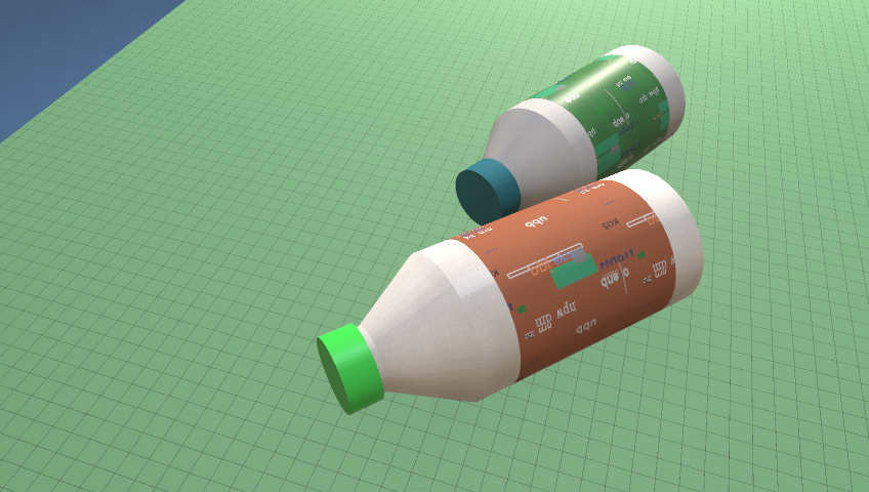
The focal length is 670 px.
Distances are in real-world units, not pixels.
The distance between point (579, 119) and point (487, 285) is 4.6 inches.
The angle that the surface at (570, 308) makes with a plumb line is 34°.
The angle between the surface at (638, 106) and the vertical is 45°.
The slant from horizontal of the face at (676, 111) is 74°.
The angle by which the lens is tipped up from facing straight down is 44°.
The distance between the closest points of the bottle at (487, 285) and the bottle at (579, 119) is 0.3 inches.
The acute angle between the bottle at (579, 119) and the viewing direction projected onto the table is 46°.
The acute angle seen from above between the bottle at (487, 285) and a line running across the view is 29°.
